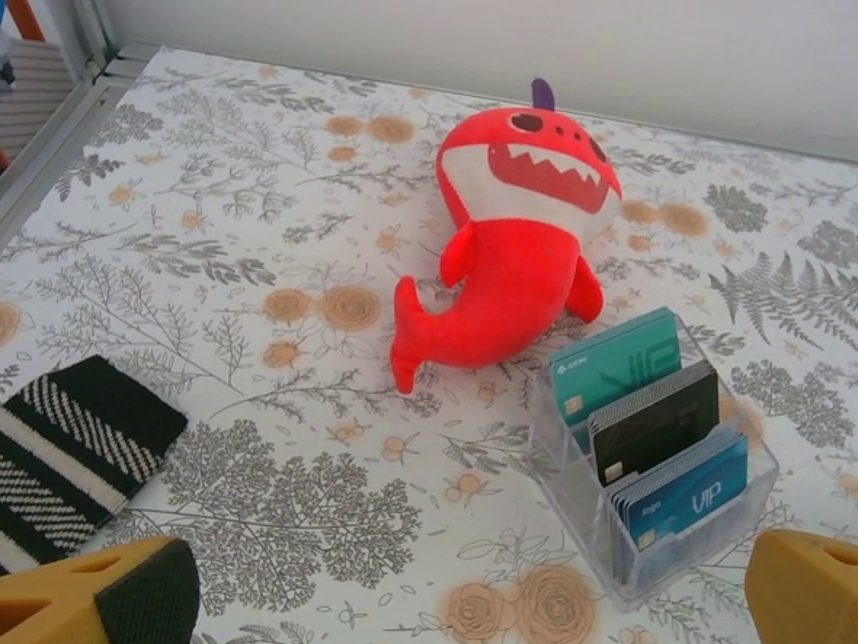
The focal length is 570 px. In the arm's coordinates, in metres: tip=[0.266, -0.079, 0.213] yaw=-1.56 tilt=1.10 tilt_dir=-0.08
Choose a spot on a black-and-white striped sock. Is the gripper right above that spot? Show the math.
Black-and-white striped sock: pixel (71, 452)
Spot straight below the gripper: below the picture
Gap right in the picture ≈ -0.176 m
Gap up in the picture ≈ 0.106 m
Picture right, in the arm's axes = (cos(yaw), sin(yaw)) = (cos(-1.56), sin(-1.56)) = (0.011, -1.000)
Picture up, in the arm's axes = (-sin(yaw), cos(yaw)) = (1.000, 0.011)
Move = gap right * picture right + gap up * picture up = -0.176 * (0.011, -1.000) + 0.106 * (1.000, 0.011) = (0.104, 0.177) m
Goal = tip + move = (0.266, -0.079) + (0.104, 0.177) = (0.370, 0.098) m
Distance to move = sqrt(0.104^2 + 0.177^2) = 0.205 m
Lined up (within 0.02 m)? 0.205 >= 0.02, so no
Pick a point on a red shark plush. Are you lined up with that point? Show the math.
Red shark plush: pixel (508, 234)
Spot straight below the gripper: below the picture
Gap right in the picture ≈ 0.048 m
Gap up in the picture ≈ 0.238 m
Picture right, in the arm's axes = (cos(yaw), sin(yaw)) = (cos(-1.56), sin(-1.56)) = (0.011, -1.000)
Picture up, in the arm's axes = (-sin(yaw), cos(yaw)) = (1.000, 0.011)
Move = gap right * picture right + gap up * picture up = 0.048 * (0.011, -1.000) + 0.238 * (1.000, 0.011) = (0.239, -0.045) m
Goal = tip + move = (0.266, -0.079) + (0.239, -0.045) = (0.505, -0.124) m
Distance to move = sqrt(0.239^2 + (-0.045)^2) = 0.243 m
Lined up (within 0.02 m)? 0.243 >= 0.02, so no
